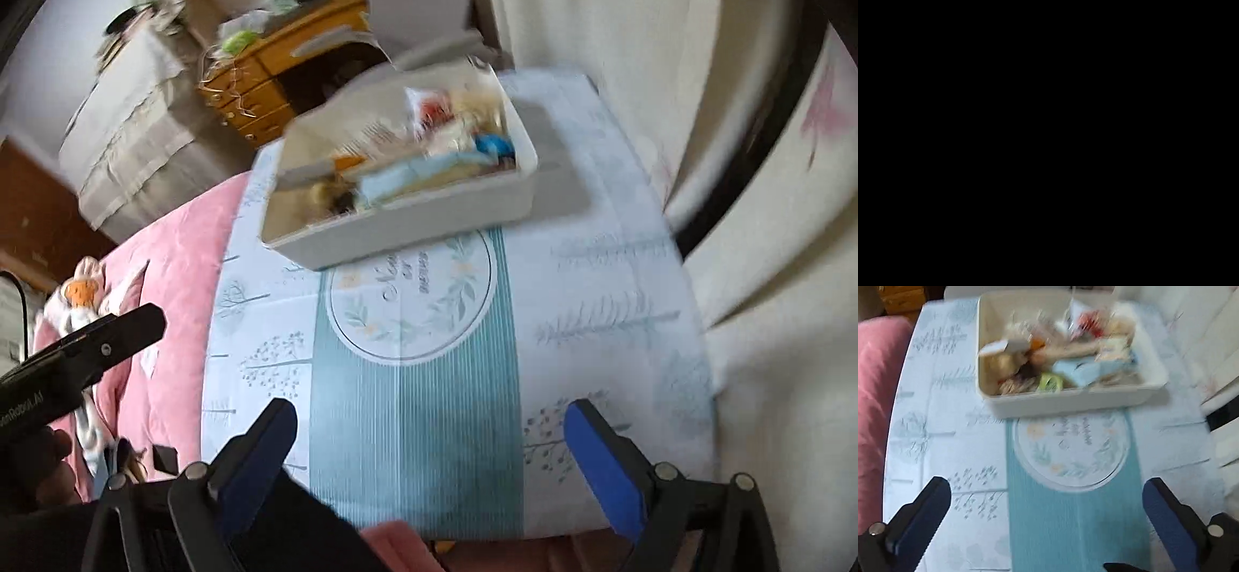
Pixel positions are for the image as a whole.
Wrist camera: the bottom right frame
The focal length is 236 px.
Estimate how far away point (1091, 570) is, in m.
0.302
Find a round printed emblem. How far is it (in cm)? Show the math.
Pixel: (1072, 449)
Endpoints: (1069, 416), (1075, 491)
Size in the image = √((1075 - 1069)² + (491 - 416)²) = 75 px
True size ≈ 12.9 cm
Depth = focal length × true size / size in the image = 236 × 12.9 / 75 = 40.6 cm
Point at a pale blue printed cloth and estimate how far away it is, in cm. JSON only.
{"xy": [954, 430], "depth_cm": 38.2}
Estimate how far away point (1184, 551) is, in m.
0.068
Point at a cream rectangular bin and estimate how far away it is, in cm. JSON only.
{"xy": [1076, 401], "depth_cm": 36.8}
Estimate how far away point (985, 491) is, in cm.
34.4
